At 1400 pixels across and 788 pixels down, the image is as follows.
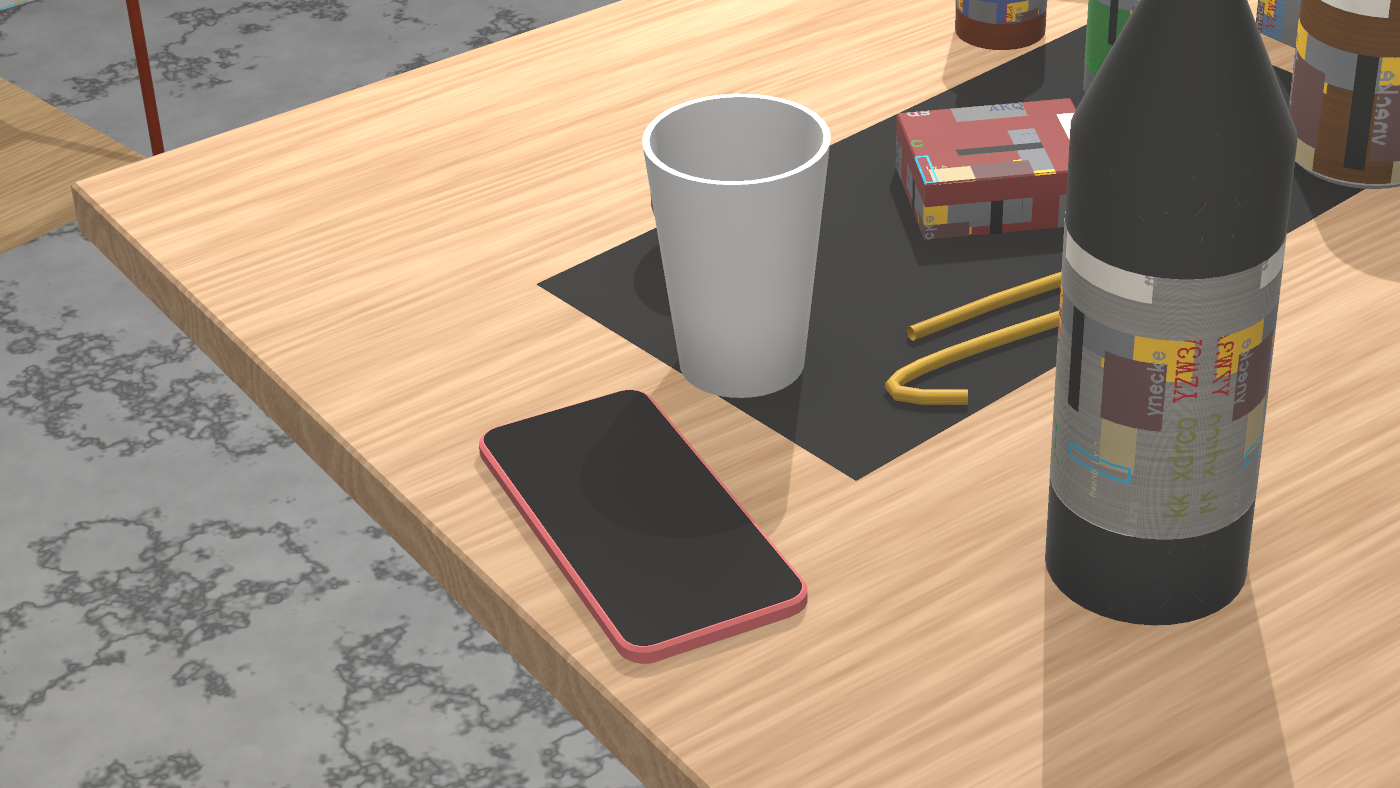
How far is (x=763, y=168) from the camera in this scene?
1.065 meters

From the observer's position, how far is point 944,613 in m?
0.943

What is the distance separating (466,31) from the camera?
2.765 meters

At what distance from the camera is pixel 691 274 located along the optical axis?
3.374ft

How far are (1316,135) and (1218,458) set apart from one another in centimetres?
34.0

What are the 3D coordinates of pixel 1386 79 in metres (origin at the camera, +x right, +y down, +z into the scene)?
(0.312, -0.143, 1.152)

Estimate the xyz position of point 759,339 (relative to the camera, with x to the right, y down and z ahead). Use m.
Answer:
(0.025, -0.022, 1.044)

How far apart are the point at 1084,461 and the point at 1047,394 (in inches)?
5.98

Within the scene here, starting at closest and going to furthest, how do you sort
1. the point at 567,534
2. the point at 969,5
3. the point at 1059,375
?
the point at 1059,375
the point at 567,534
the point at 969,5

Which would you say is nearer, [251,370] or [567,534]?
[567,534]

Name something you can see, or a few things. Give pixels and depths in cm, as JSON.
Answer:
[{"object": "cup", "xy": [738, 235], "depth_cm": 100.8}]

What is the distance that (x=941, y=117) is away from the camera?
119.7cm

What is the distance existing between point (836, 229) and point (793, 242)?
15.7cm

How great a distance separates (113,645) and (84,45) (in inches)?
41.10

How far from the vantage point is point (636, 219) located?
118.7 cm

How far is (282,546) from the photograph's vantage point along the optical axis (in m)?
2.016

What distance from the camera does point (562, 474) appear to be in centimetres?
100.8

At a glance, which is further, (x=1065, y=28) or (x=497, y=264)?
(x=1065, y=28)
